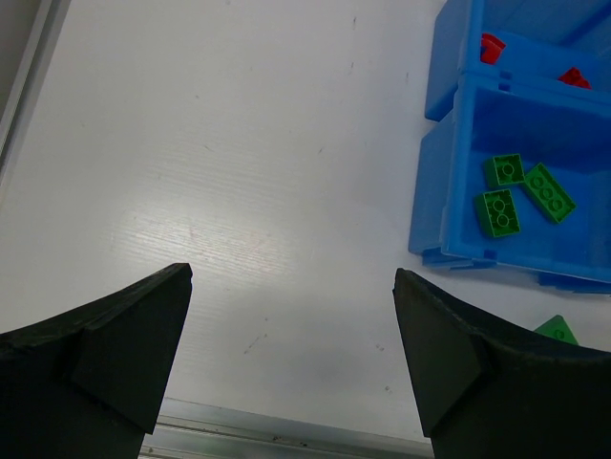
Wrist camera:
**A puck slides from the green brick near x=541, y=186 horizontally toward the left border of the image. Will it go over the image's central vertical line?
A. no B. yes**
B

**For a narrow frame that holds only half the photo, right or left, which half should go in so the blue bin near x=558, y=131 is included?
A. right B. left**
A

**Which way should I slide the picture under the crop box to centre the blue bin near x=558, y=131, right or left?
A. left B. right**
A

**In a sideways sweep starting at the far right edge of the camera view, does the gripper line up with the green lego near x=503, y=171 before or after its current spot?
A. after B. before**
B

